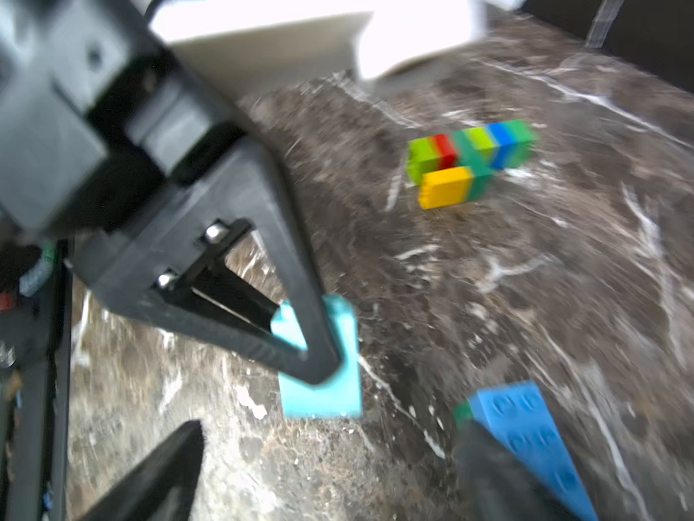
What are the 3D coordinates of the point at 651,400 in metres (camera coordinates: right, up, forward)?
(0.204, -0.088, 0.211)

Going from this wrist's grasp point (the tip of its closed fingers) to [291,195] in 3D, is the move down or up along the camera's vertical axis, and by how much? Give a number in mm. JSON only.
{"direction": "up", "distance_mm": 73}

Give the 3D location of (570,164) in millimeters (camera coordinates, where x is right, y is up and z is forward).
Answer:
(232, 94, 327)

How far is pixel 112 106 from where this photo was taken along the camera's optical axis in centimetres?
5.8

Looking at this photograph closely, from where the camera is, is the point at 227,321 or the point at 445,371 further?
the point at 445,371

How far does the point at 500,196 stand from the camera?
12.25 inches

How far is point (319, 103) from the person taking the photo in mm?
418

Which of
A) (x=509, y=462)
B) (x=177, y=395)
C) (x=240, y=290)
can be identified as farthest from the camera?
(x=177, y=395)

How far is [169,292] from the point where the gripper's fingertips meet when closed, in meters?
0.068

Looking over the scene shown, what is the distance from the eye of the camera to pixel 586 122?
36.0 cm

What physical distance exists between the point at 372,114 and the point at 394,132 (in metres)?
0.046

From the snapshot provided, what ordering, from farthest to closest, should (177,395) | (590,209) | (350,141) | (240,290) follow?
1. (350,141)
2. (590,209)
3. (177,395)
4. (240,290)

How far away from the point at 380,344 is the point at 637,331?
0.630ft

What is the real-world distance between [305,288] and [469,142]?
0.279 metres

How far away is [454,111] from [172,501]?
431 mm

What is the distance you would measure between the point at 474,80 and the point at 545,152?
15.0cm

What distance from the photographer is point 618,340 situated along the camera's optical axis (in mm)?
233

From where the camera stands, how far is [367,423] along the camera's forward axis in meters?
0.209

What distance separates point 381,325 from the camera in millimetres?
246

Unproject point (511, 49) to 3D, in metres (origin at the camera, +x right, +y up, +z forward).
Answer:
(0.238, 0.286, 0.453)

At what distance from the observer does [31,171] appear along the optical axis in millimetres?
58

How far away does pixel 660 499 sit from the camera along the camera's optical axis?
0.184 meters

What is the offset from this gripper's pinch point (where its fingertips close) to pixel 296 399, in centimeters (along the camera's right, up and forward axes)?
(-1.4, 0.2, 1.9)

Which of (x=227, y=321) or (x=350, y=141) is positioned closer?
(x=227, y=321)

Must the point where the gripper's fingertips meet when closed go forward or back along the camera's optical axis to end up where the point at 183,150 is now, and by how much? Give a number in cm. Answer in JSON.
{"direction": "back", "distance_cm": 3.1}

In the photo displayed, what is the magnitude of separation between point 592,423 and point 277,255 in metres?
0.240

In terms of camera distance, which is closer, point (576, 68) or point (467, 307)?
point (467, 307)
